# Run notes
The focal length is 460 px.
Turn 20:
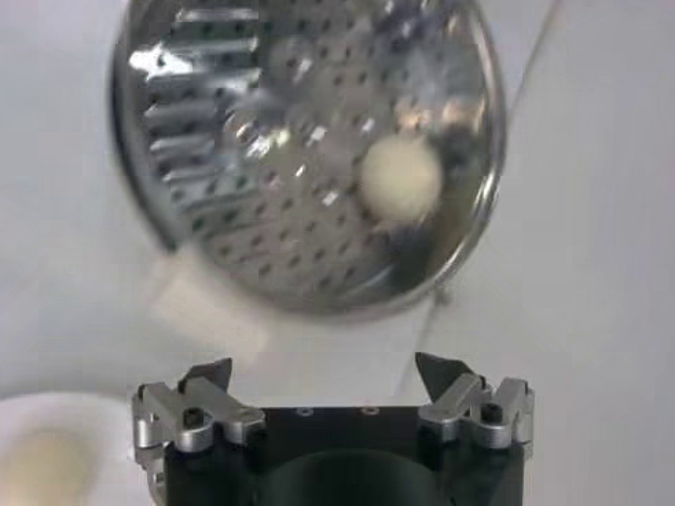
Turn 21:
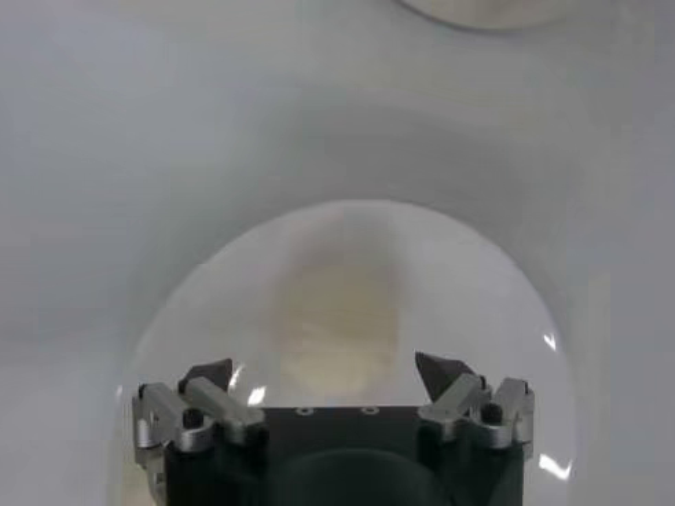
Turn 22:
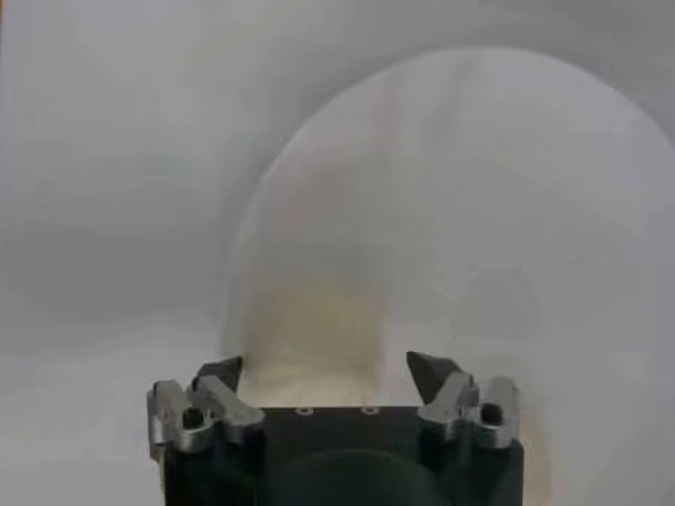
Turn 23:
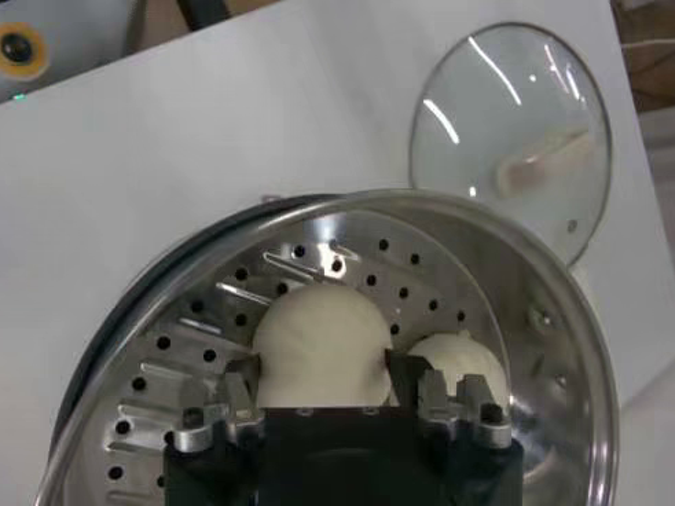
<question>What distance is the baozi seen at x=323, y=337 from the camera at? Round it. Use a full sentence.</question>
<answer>The range from the camera to the baozi seen at x=323, y=337 is 23 centimeters.</answer>
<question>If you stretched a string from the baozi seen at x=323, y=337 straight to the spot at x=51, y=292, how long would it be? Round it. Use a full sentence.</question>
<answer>The direct distance between the baozi seen at x=323, y=337 and the spot at x=51, y=292 works out to 23 centimeters.</answer>
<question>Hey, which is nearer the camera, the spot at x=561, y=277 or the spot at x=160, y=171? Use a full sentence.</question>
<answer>Between the spot at x=561, y=277 and the spot at x=160, y=171, the one more in the foreground is the spot at x=561, y=277.</answer>
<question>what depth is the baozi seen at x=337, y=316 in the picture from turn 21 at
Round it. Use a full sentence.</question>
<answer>The baozi seen at x=337, y=316 in the picture from turn 21 appears at a camera distance of 30 centimeters.</answer>
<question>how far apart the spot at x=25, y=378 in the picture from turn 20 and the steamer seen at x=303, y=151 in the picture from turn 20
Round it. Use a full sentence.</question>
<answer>distance from the spot at x=25, y=378 in the picture from turn 20 to the steamer seen at x=303, y=151 in the picture from turn 20 is roughly 32 centimeters</answer>
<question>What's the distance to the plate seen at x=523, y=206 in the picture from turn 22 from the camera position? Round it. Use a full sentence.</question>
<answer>From where the picture was taken, the plate seen at x=523, y=206 in the picture from turn 22 is about 29 centimeters away.</answer>
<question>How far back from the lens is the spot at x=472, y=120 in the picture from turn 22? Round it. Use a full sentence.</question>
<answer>Along the camera's viewing axis, the spot at x=472, y=120 in the picture from turn 22 is 28 centimeters out.</answer>
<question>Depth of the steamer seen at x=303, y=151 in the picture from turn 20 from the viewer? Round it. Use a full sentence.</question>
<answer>The steamer seen at x=303, y=151 in the picture from turn 20 is at a depth of 36 centimeters.</answer>
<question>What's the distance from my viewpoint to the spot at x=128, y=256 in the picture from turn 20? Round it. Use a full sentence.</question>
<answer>The depth at the spot at x=128, y=256 in the picture from turn 20 is 43 centimeters.</answer>
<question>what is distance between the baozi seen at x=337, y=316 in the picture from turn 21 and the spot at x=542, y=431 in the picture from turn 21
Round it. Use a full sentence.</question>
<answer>Taking depth into account, the baozi seen at x=337, y=316 in the picture from turn 21 and the spot at x=542, y=431 in the picture from turn 21 are 18 centimeters apart.</answer>
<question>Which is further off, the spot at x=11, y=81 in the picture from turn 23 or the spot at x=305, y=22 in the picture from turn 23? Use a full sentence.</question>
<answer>For the spot at x=11, y=81 in the picture from turn 23 versus the spot at x=305, y=22 in the picture from turn 23, the deeper object is the spot at x=11, y=81 in the picture from turn 23.</answer>
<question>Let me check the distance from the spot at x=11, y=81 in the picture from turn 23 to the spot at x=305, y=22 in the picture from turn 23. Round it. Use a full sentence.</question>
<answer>As the crow flies, the spot at x=11, y=81 in the picture from turn 23 to the spot at x=305, y=22 in the picture from turn 23 is 63 centimeters.</answer>
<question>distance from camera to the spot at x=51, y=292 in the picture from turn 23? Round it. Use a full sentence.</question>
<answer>The depth of the spot at x=51, y=292 in the picture from turn 23 is 33 centimeters.</answer>
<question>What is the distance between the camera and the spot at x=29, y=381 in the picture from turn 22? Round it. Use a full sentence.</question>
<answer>Along the camera's viewing axis, the spot at x=29, y=381 in the picture from turn 22 is 24 centimeters out.</answer>
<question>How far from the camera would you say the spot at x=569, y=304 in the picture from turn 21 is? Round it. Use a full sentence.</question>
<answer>The range from the camera to the spot at x=569, y=304 in the picture from turn 21 is 37 centimeters.</answer>
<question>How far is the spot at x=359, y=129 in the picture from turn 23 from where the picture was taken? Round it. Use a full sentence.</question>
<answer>The z-distance from the camera to the spot at x=359, y=129 in the picture from turn 23 is 43 centimeters.</answer>
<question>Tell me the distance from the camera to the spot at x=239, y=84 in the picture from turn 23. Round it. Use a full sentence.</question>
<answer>The spot at x=239, y=84 in the picture from turn 23 has a depth from the camera of 38 centimeters.</answer>
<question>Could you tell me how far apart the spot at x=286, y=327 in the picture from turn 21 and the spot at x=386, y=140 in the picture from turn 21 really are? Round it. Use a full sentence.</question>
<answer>The spot at x=286, y=327 in the picture from turn 21 and the spot at x=386, y=140 in the picture from turn 21 sit about 14 centimeters from each other.</answer>
